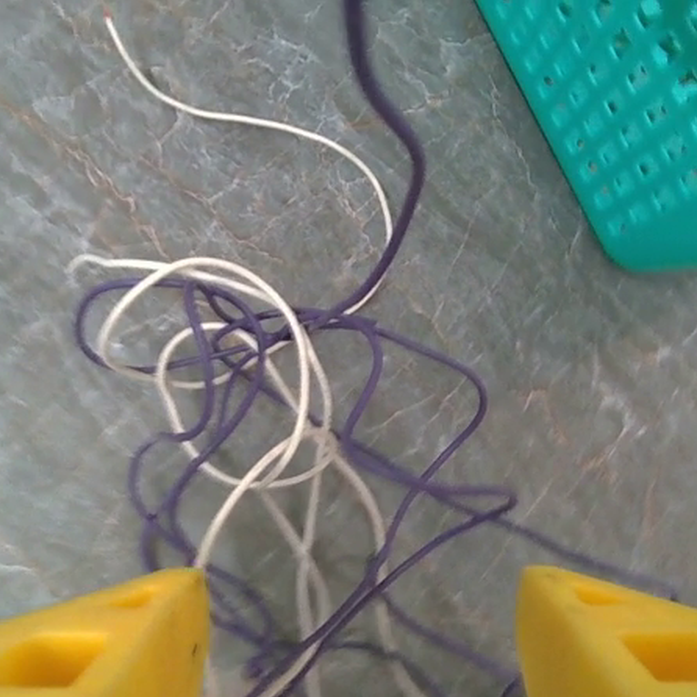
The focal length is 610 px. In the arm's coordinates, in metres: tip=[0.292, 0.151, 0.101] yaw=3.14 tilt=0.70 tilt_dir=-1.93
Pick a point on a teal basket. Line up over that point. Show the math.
Teal basket: pixel (694, 117)
Going straight down, the gripper lands at: (274, 547)
Gap right in the image: about 0.091 m
Gap up in the image: about 0.106 m
Image right, in the arm's axes = (cos(yaw), sin(yaw)) = (cos(3.14), sin(3.14)) = (-1.000, 0.002)
Image up, in the arm's axes = (-sin(yaw), cos(yaw)) = (-0.002, -1.000)
Move = gap right * image right + gap up * image up = 0.091 * (-1.000, 0.002) + 0.106 * (-0.002, -1.000) = (-0.091, -0.106) m
Target = tip + move = (0.292, 0.151) + (-0.091, -0.106) = (0.201, 0.045) m
Distance to move = sqrt((-0.091)^2 + (-0.106)^2) = 0.140 m
Lined up before moving (within 0.02 m)? 0.140 >= 0.02, so no
